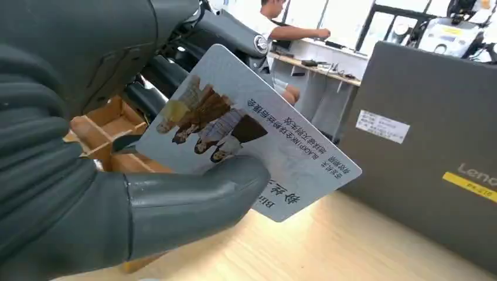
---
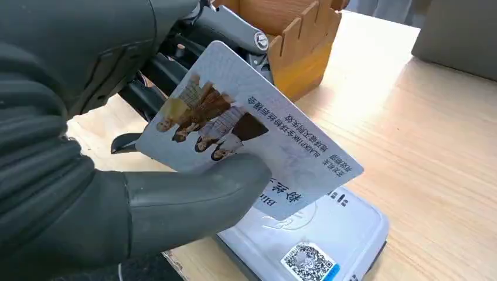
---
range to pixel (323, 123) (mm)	260
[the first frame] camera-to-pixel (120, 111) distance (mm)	337
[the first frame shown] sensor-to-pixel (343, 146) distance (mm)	397
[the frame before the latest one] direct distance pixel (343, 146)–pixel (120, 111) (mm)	328
